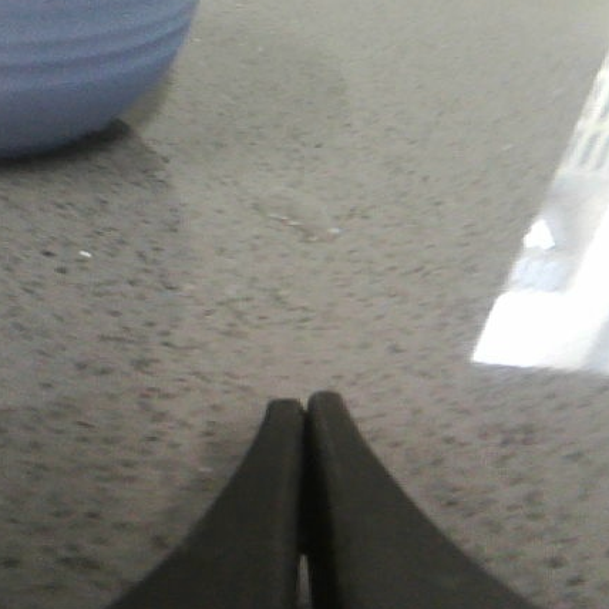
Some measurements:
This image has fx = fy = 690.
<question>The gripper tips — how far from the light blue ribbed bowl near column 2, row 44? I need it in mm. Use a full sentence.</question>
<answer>The Euclidean distance from the gripper fingertips to the light blue ribbed bowl is 126 millimetres.</answer>
